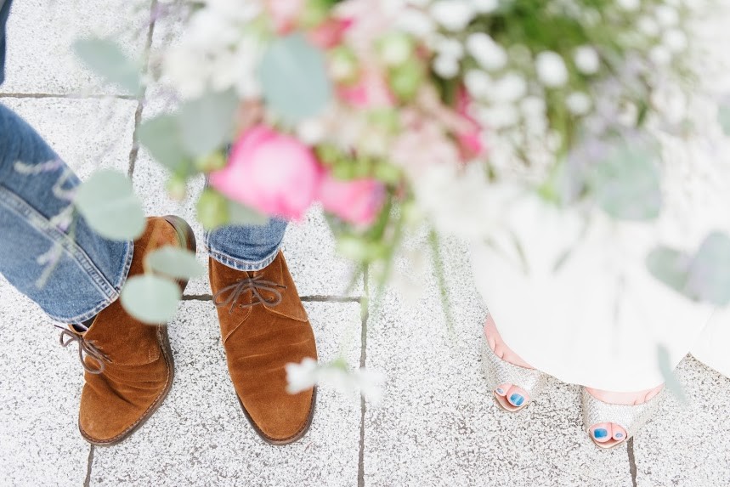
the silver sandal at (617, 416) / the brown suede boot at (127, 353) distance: 56.6 cm.
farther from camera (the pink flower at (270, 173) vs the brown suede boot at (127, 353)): The brown suede boot.
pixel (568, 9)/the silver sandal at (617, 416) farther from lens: The silver sandal at (617, 416).
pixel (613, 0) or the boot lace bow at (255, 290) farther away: The boot lace bow at (255, 290).
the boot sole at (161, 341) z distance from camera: 120.9 cm.
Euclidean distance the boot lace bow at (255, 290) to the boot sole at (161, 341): 14.4 cm.
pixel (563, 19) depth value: 67.2 cm.
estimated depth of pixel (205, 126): 65.5 cm.
